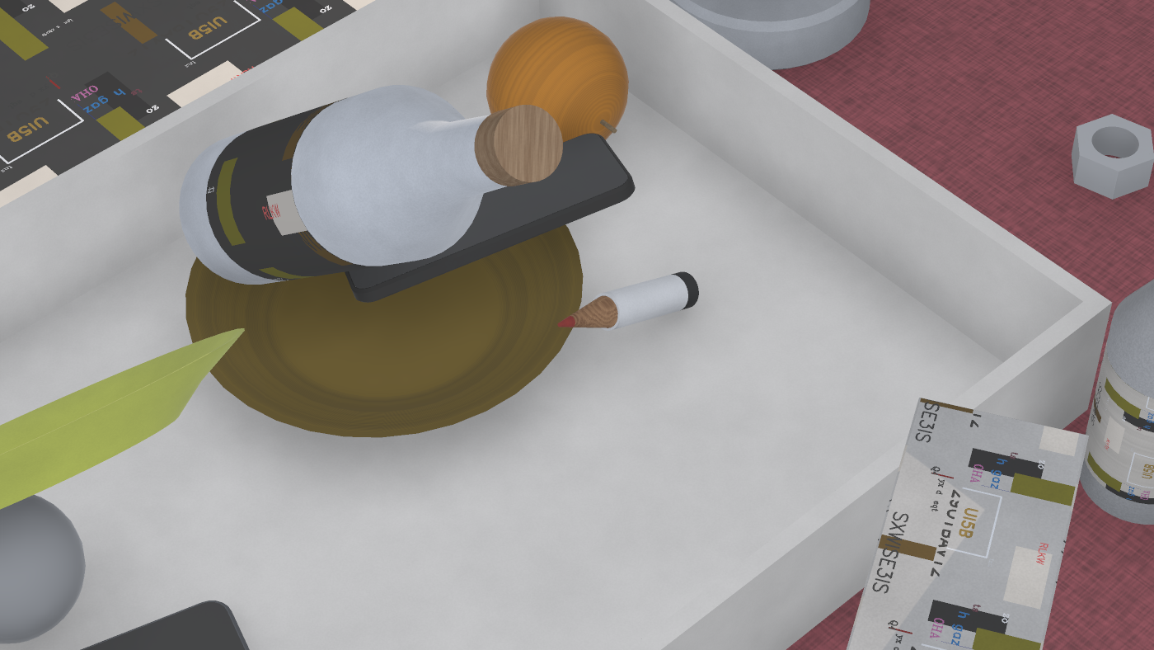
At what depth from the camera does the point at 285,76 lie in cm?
114.2

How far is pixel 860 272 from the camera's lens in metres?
1.129

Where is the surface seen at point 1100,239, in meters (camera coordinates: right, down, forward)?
(0.269, -0.044, 1.145)

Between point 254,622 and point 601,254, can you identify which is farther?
point 601,254

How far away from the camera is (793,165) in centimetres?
113.8

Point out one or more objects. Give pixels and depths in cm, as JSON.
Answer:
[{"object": "bottle", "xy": [356, 184], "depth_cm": 92.7}, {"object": "marker", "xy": [636, 303], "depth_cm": 107.2}]

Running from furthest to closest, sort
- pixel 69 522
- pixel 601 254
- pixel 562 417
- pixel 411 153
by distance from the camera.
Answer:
pixel 601 254 → pixel 562 417 → pixel 69 522 → pixel 411 153

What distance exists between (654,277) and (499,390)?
12.1cm

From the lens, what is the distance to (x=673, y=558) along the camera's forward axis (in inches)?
39.75

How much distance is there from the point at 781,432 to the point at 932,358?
9.0 centimetres

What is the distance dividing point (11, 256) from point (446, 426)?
0.228m

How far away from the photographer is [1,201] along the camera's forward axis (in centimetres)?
206.6

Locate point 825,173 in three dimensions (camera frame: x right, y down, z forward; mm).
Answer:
(125, -76, 1120)

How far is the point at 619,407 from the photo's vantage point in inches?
42.17

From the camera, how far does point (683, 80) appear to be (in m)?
1.177

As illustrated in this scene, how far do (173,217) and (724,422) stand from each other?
0.306m

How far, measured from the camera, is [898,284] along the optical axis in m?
1.121

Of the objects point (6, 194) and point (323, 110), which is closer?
point (323, 110)
